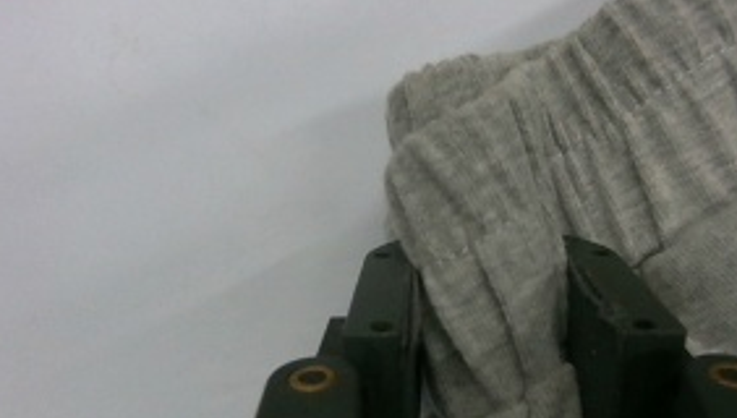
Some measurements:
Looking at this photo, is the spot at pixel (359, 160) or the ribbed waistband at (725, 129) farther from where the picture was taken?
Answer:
The spot at pixel (359, 160)
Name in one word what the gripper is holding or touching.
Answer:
Fabric
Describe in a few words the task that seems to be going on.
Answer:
Handling a grey garment
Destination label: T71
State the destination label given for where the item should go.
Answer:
T71
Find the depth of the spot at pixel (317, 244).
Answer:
133 mm
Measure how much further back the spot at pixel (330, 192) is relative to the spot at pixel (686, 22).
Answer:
43 mm
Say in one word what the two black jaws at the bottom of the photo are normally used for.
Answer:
Gripping
